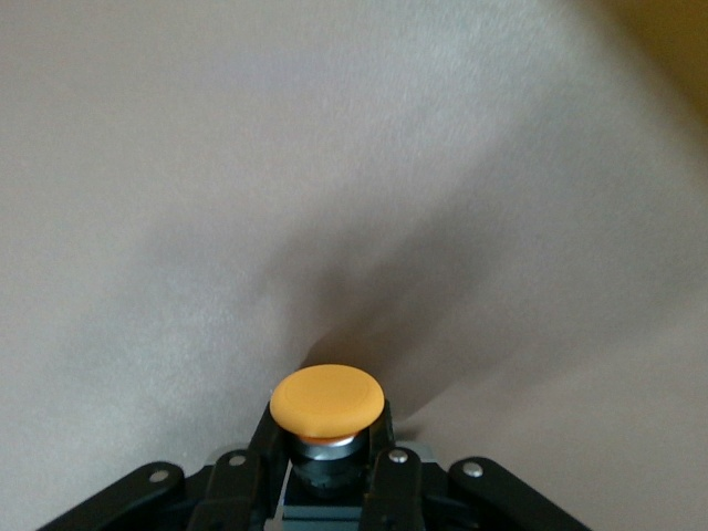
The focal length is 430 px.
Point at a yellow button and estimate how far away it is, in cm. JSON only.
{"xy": [323, 401], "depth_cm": 14.4}
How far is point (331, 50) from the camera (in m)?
0.14
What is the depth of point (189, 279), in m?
0.16
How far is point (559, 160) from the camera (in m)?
0.14
